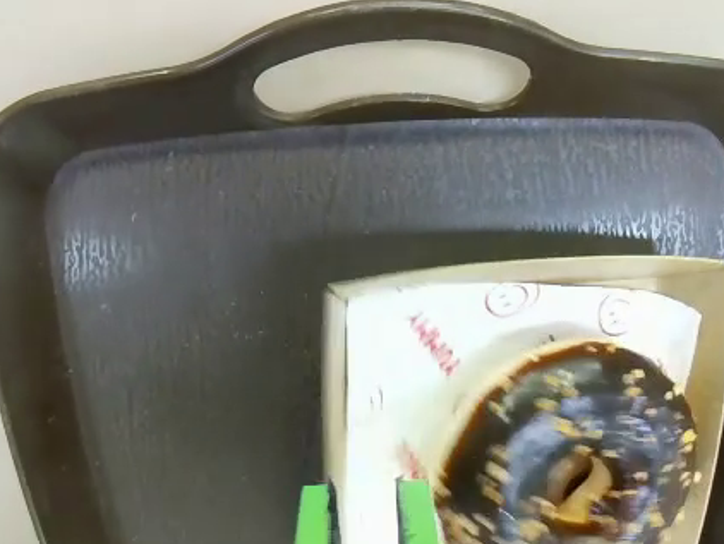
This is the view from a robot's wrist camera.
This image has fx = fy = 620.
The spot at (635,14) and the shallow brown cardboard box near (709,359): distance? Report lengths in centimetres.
12.4 centimeters
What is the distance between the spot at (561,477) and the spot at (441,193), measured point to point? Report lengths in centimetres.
9.9 centimeters
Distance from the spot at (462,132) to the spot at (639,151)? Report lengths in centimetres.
6.3 centimeters
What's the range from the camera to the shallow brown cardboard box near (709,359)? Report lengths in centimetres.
19.0 centimeters
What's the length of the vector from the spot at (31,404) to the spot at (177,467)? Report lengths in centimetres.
6.1 centimeters
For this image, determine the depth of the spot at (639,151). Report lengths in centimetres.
19.8 centimeters
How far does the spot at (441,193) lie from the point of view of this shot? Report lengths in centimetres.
20.3 centimeters
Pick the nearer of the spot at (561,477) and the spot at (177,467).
the spot at (561,477)
